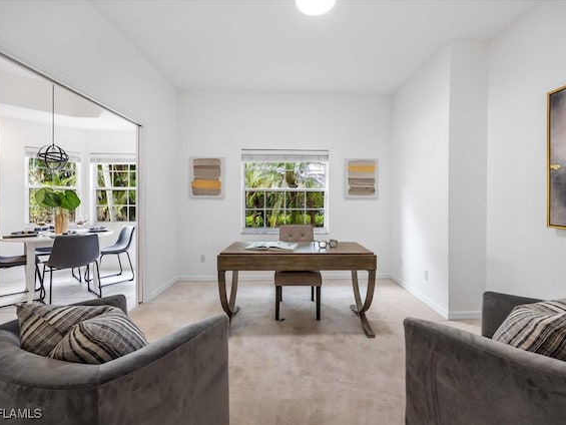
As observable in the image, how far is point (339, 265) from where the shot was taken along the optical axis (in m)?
2.55

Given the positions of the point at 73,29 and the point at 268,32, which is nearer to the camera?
the point at 73,29

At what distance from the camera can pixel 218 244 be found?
13.9 ft

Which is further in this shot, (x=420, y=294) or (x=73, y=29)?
(x=420, y=294)

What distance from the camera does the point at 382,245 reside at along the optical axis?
4258 millimetres

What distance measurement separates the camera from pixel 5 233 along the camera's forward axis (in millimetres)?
4674

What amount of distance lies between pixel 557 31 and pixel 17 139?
6817 mm

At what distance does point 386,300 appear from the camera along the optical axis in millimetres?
3345

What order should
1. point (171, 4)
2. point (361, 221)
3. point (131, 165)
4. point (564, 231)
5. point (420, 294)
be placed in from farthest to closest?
point (131, 165) > point (361, 221) > point (420, 294) > point (171, 4) > point (564, 231)

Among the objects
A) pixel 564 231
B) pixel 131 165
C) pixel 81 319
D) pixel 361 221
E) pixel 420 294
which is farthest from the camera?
pixel 131 165

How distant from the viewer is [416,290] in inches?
137

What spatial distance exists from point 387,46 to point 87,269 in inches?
181

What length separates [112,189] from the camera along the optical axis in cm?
538

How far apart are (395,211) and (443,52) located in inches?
81.1

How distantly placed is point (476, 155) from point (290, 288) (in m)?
2.63

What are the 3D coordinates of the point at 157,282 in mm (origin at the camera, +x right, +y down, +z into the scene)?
(-1562, 872, 3640)

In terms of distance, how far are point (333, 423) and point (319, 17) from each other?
2964 mm

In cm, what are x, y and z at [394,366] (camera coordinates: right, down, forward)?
(79, 109, 199)

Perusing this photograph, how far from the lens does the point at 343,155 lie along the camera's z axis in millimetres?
4236

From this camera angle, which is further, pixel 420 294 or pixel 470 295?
pixel 420 294

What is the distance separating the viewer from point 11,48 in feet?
5.54

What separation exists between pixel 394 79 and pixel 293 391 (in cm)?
371

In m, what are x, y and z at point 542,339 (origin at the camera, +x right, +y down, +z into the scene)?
(0.86, 0.42, 0.91)
